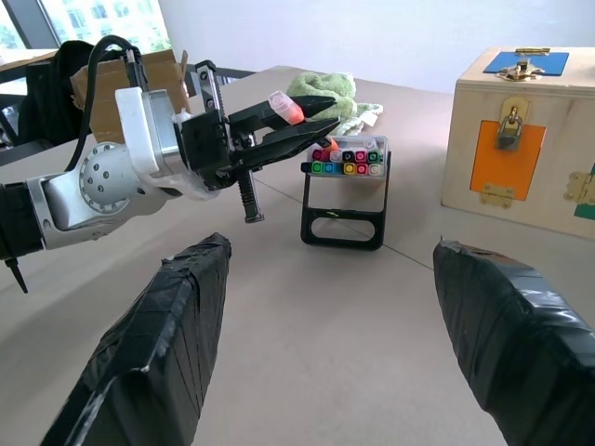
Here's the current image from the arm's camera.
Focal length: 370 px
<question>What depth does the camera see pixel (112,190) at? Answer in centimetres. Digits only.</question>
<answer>28.8</answer>
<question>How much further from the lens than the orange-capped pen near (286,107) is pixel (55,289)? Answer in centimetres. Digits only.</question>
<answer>8.8</answer>
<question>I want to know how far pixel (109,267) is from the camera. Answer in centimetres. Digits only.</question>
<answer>37.2</answer>
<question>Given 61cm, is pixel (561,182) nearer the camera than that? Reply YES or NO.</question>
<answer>YES</answer>
